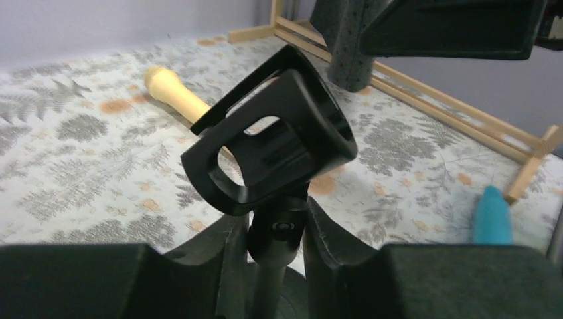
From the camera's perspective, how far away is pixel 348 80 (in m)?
0.38

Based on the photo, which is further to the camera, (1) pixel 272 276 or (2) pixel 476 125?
(2) pixel 476 125

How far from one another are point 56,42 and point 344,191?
552mm

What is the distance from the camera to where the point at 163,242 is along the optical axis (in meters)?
0.27

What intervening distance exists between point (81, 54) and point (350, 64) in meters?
0.49

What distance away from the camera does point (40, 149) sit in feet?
1.11

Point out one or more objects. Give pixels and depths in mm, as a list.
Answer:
- empty stand (272, 142): 83 mm

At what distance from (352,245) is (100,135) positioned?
0.39 metres

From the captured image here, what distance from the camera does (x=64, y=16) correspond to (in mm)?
483

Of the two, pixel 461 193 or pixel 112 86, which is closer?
pixel 461 193

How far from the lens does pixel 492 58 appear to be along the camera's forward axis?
130 mm

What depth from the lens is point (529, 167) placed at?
0.40 meters

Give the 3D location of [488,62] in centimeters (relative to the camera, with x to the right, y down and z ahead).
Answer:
(38.6, -18.8, 53.0)

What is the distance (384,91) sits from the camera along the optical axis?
56.1cm

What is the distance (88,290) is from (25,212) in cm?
33.7

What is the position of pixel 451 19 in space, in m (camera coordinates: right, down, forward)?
(0.081, -0.069, 0.136)

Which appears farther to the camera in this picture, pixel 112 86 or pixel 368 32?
pixel 112 86

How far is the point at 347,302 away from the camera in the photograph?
0.05m
